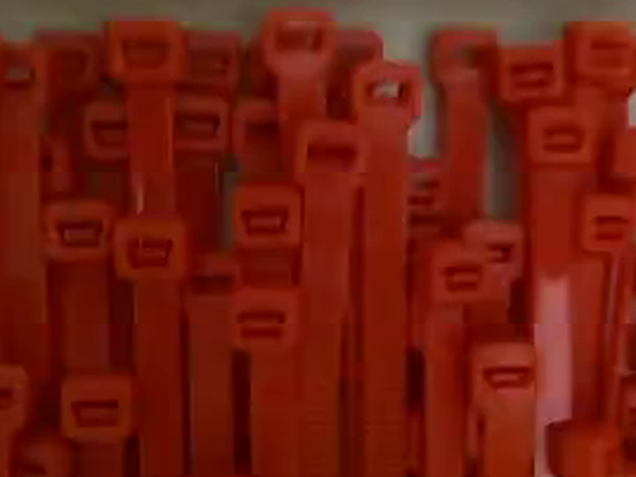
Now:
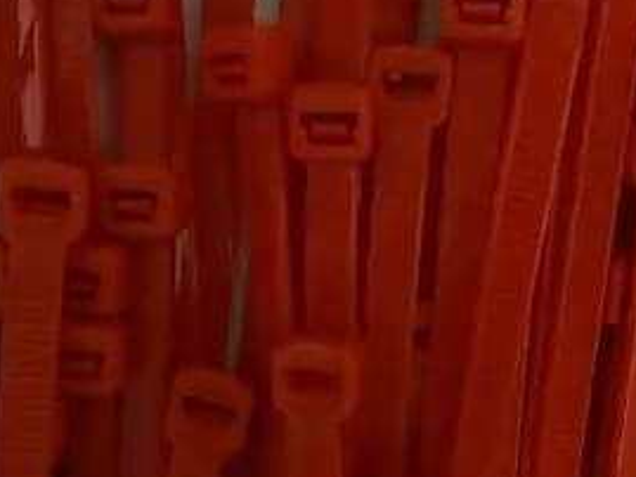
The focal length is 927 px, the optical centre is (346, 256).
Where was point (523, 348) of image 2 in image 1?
out of view
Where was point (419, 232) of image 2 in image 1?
[236, 410]
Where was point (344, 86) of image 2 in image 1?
[159, 296]
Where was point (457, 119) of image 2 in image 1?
[258, 313]
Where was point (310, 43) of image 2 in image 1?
[132, 261]
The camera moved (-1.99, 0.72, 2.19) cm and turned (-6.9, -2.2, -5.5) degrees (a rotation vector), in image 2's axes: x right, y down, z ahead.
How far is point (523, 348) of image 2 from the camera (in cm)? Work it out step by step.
In image 1: out of view, so can't triangulate
Depth ≈ 11.0 cm
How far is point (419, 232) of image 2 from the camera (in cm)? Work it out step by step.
In image 1: (236, 410)
Lens distortion: small
Corrected for the turn = (236, 410) rotated by (6.9, 2.2, 5.5) degrees = (264, 287)
Parallax in x = 264 − 419 = -155 px
Pixels from centre = 264 − 346 = -82 px
Depth = (focal length × move right − pixels from centre × move ahead) ÷ parallax = (927 × (-1.99) − (-82) × 2.19) ÷ (-155) = (-1844.73 − (-179.58)) ÷ (-155) = -1665.15 ÷ (-155) = 10.7 cm
